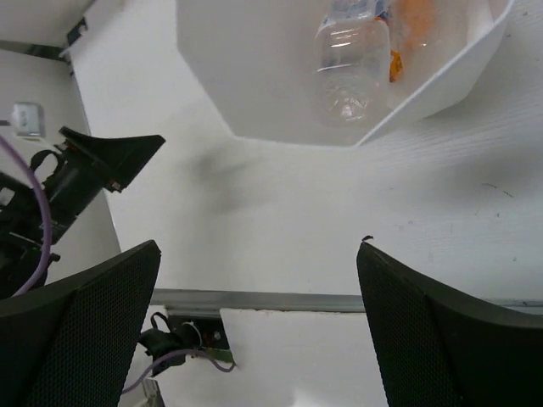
what is distance of the orange bottle at [416, 25] to the camera
Report lengths in centimeters. No need to be exact. Say it as you would aloud.
Thirty-nine centimetres.
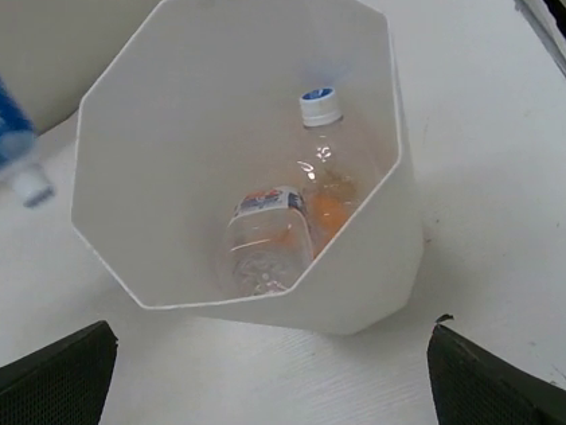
what is distance of the orange bottle at [331, 202] to the camera
Report lengths in centimeters. No need to be exact. Say it as you would aloud.
Forty-seven centimetres.
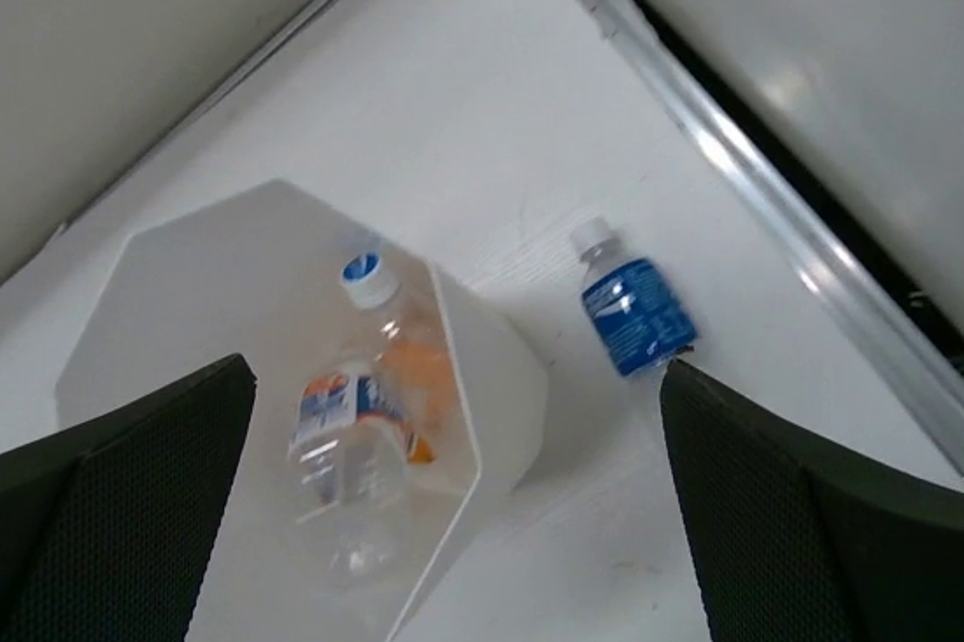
what is distance of the red-white-blue-label bottle at [328, 404] to the camera
Report lengths in centimeters. No need to be exact. Say it as you would aloud.
Forty-four centimetres.
